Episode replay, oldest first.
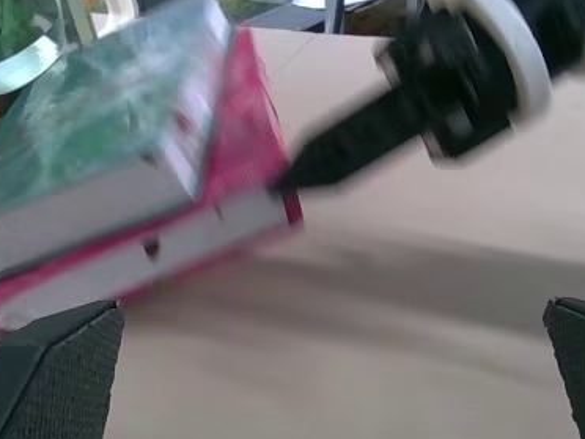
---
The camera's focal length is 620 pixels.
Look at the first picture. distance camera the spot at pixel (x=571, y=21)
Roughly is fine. 233 mm
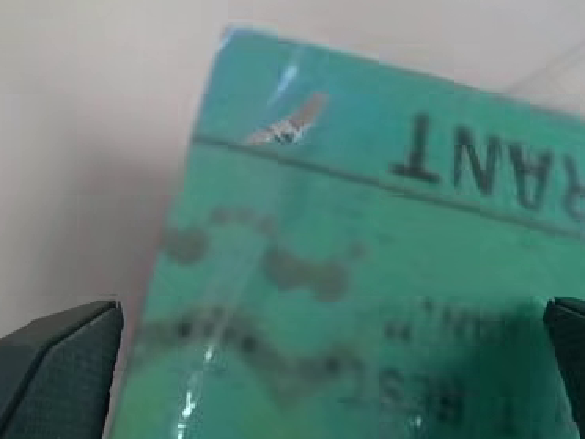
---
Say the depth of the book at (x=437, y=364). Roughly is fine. 101 mm
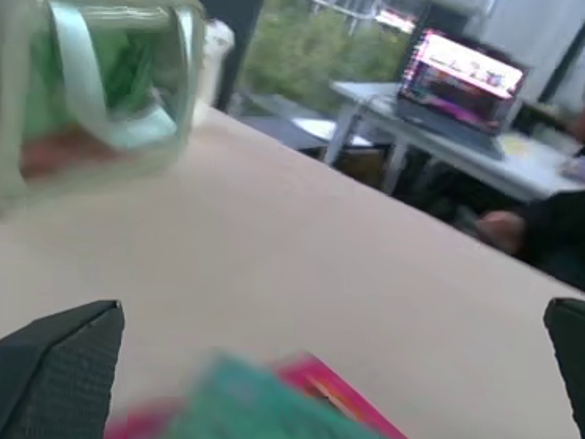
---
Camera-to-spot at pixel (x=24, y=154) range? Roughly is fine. 394 mm
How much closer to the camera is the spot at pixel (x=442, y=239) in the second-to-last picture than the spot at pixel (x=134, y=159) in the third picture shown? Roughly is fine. 396 mm
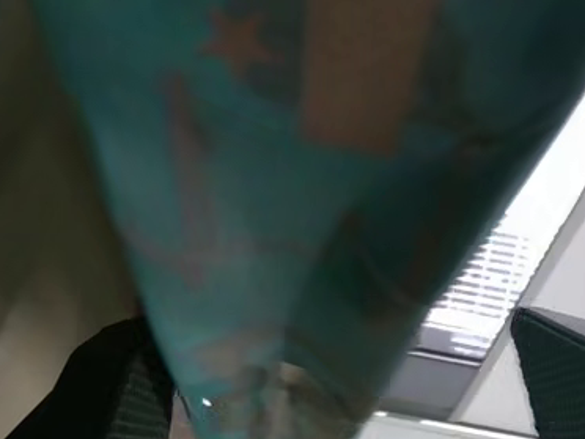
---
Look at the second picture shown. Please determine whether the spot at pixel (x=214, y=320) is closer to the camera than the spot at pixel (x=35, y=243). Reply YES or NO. YES
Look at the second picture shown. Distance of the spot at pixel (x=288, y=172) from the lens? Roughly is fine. 110 mm
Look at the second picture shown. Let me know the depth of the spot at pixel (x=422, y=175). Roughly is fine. 114 mm
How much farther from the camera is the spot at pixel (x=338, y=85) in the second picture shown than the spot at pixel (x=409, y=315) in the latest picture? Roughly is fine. 44 mm
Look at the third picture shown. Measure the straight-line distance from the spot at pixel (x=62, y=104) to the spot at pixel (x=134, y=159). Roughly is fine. 106 mm
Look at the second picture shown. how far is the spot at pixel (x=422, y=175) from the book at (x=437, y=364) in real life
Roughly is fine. 34 mm
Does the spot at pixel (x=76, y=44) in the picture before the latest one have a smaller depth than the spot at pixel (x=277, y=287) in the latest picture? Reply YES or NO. NO
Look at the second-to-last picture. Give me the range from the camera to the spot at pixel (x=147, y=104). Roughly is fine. 496 mm
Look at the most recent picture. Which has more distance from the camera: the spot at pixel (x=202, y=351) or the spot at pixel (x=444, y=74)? the spot at pixel (x=202, y=351)
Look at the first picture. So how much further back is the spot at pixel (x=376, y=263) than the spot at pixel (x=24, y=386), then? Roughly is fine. 263 mm
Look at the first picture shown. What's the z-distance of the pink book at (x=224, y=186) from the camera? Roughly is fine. 272 mm
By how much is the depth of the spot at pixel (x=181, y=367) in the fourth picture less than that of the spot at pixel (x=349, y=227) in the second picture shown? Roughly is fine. 25 mm
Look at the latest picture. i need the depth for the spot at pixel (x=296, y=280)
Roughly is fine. 69 mm
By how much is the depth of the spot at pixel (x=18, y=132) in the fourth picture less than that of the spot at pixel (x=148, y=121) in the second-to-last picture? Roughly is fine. 421 mm
